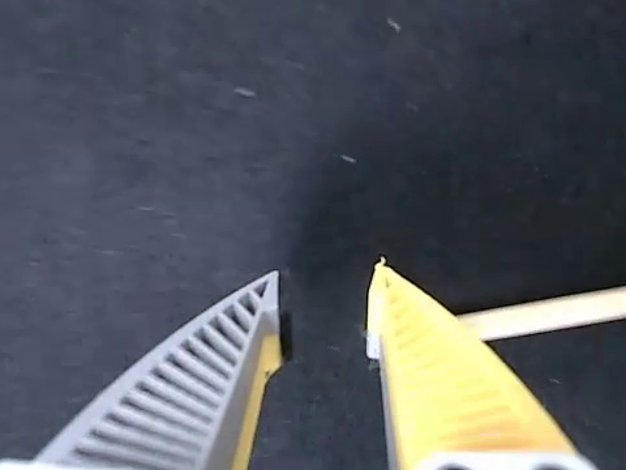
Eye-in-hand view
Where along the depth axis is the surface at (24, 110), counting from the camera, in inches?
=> About 4.8 inches
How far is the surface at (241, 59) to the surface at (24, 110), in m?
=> About 0.047 metres
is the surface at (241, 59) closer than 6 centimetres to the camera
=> Nope
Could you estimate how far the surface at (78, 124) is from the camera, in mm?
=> About 122 millimetres
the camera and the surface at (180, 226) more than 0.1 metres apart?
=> Yep
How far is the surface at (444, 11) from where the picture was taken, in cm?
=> About 10.9 centimetres
